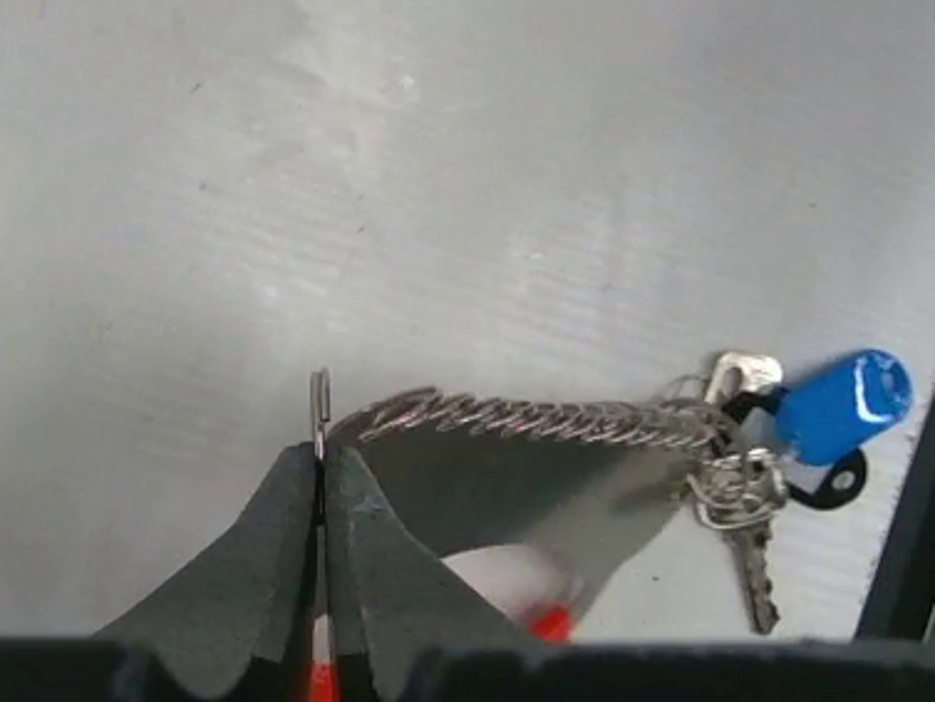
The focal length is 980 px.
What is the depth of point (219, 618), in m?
0.083
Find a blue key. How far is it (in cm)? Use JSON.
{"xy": [861, 393], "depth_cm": 25.7}
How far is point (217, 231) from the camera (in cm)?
25.0
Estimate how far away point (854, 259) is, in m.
0.274
